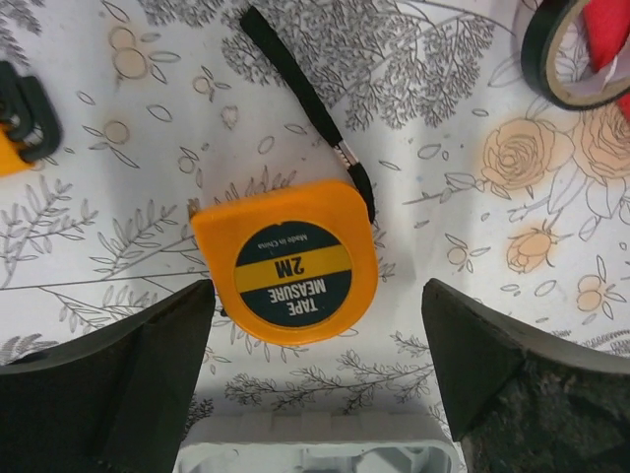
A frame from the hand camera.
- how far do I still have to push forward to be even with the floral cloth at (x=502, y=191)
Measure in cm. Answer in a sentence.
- The axial distance from the jaws to the floral cloth at (x=502, y=191) is 2.8 centimeters.
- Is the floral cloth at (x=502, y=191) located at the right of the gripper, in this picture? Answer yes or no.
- Yes.
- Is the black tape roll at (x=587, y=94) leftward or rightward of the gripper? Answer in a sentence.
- To reach the black tape roll at (x=587, y=94), the hand has to go right.
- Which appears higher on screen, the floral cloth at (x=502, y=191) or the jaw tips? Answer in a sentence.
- The floral cloth at (x=502, y=191) is higher in the image.
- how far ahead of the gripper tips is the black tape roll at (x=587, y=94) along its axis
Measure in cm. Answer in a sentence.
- Ignoring sideways offset, the black tape roll at (x=587, y=94) is ahead of the fingertips along the tool axis by 3.7 centimeters.
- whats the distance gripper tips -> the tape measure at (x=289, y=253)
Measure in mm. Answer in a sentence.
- The tape measure at (x=289, y=253) lies roughly 23 millimeters from the fingertips.
